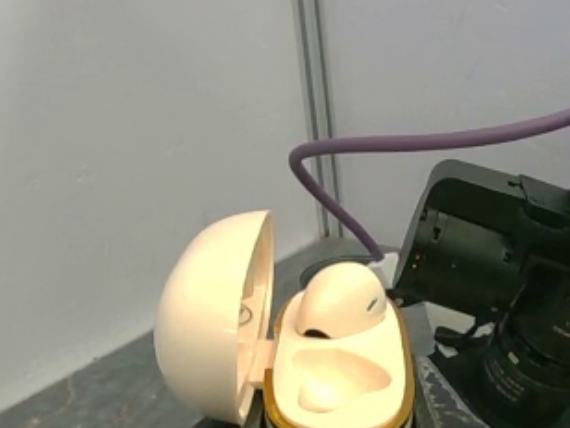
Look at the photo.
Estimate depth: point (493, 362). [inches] It's about 14.8 in away.
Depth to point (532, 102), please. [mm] About 804 mm from the camera.
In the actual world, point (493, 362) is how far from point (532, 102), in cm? approx 50.1 cm
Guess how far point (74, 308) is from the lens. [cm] Approximately 76.9 cm.
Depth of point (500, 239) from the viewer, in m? Close to 0.335 m.
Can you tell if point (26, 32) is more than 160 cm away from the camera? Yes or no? No
